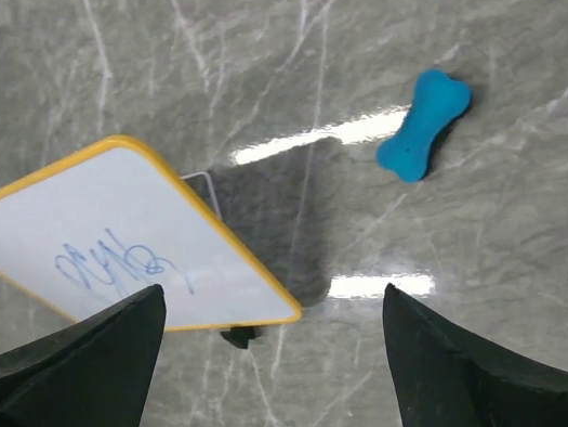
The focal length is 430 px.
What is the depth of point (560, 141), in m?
0.266
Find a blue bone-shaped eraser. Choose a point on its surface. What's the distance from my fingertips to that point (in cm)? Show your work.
Where the fingertips would meet: pixel (271, 296), depth ≈ 14.9 cm
Blue bone-shaped eraser: pixel (440, 96), depth ≈ 27.1 cm
Ahead = object depth − fingertip depth = 27.1 − 14.9 = 12.2 cm
Right of the fingertips ≈ 10.4 cm
Down from the fingertips ≈ -11.3 cm
Straight-line distance = √(ahead² + right² + down²) = √(12.2² + 10.4² + (-11.3)²) = 19.6 cm
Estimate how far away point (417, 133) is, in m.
0.284
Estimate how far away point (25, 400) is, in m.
0.071
